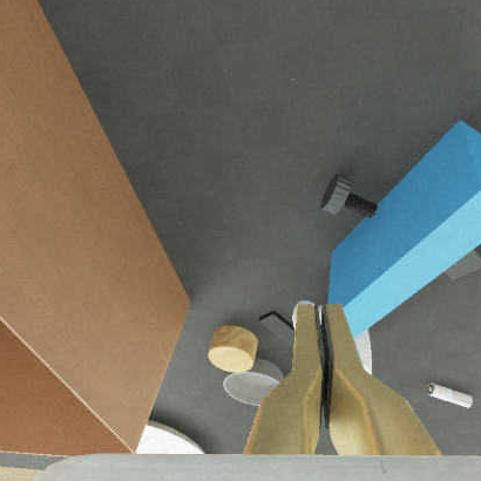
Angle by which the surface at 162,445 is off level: 0 deg
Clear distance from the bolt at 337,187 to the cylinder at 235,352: 0.20m
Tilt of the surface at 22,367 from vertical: 0 deg
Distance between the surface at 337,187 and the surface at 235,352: 0.23m
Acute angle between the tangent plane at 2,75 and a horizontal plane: 90 deg
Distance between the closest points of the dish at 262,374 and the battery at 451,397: 0.17m
